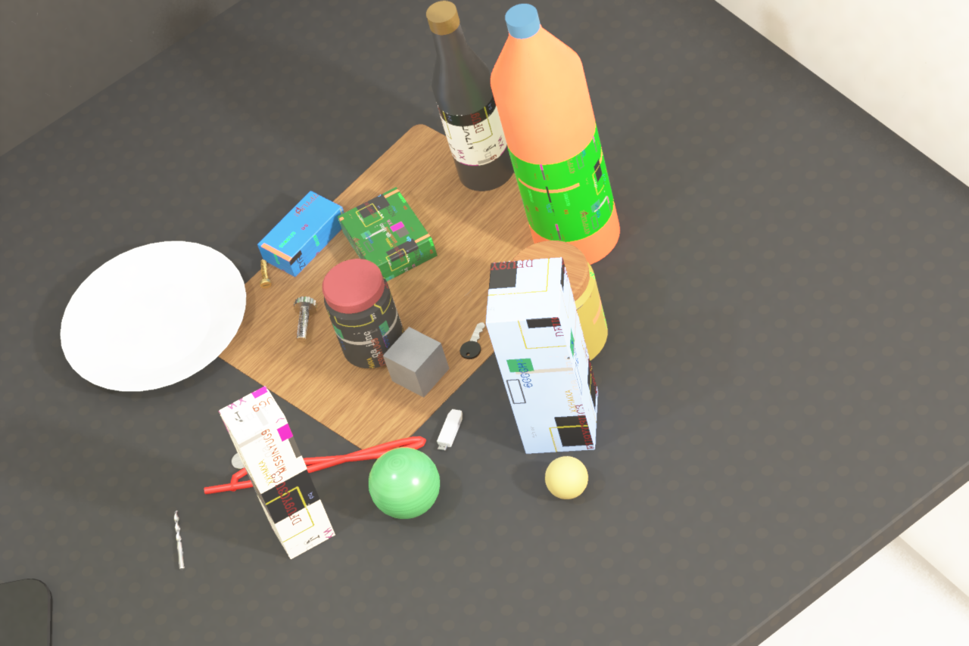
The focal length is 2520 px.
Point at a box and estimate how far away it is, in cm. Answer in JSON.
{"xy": [387, 234], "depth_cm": 256.4}
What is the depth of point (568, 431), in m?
2.360
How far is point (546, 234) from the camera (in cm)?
249.5
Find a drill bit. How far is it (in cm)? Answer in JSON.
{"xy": [179, 542], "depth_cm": 240.1}
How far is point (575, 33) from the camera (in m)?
2.736
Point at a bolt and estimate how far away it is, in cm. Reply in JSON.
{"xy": [304, 312], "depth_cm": 253.6}
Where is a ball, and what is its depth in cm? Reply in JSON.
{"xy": [403, 482], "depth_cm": 232.4}
